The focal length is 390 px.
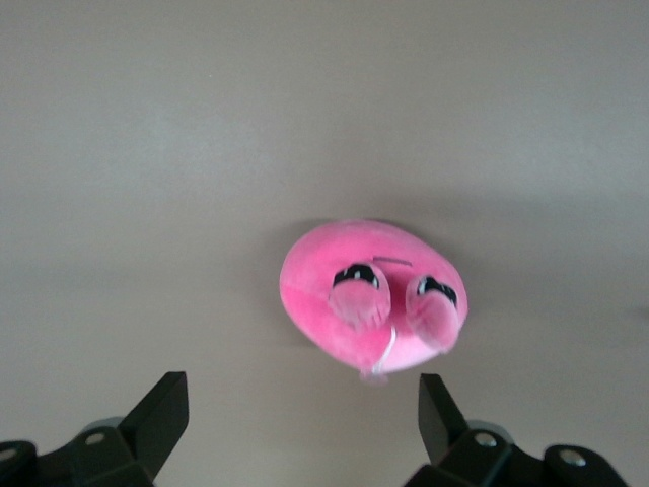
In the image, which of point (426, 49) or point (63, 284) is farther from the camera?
point (63, 284)

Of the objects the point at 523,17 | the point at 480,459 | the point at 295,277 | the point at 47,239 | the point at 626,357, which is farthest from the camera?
the point at 626,357

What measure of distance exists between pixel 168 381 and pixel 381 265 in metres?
0.229

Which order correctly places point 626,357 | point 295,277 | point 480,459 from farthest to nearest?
point 626,357 > point 295,277 > point 480,459

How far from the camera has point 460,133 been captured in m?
0.444

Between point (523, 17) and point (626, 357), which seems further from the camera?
point (626, 357)

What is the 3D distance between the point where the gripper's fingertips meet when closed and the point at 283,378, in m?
0.349

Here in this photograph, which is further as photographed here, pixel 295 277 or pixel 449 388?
pixel 449 388

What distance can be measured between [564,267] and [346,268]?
30.6 centimetres

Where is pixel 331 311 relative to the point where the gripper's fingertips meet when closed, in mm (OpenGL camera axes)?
(13, 4, -192)

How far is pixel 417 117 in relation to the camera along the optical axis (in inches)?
17.34

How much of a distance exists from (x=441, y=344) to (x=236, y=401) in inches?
12.05

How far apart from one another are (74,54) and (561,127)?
548 millimetres

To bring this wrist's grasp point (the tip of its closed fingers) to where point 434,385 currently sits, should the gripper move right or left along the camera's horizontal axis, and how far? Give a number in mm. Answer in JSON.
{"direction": "right", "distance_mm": 48}

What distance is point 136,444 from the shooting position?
0.115 m

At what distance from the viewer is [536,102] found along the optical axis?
43.9 centimetres

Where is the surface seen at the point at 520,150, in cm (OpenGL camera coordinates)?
(22.1, 11.1, -44.8)

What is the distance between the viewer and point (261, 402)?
50.0 centimetres

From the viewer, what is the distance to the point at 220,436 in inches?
20.03

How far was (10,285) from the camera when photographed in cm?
47.1

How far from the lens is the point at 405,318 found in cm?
33.0

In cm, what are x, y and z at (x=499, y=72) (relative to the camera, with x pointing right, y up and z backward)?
(19.1, 19.4, -43.3)

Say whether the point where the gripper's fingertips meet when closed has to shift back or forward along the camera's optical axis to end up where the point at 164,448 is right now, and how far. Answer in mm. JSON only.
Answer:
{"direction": "back", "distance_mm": 35}

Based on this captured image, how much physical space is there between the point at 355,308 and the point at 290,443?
1.008ft

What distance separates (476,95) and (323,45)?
7.00 inches

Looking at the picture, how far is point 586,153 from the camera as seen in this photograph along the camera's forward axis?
449 millimetres

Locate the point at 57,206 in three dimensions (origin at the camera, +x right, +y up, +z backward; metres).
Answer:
(-0.316, 0.048, -0.455)
